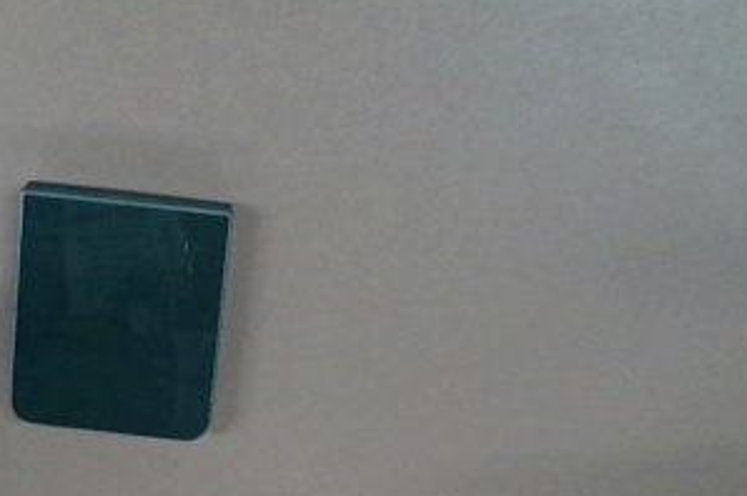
<question>Jaw opening for the phone at (121, 314)?</question>
<answer>7.1 centimetres</answer>
<question>What's the camera depth reading for the phone at (121, 314)?</question>
<answer>33.6 centimetres</answer>
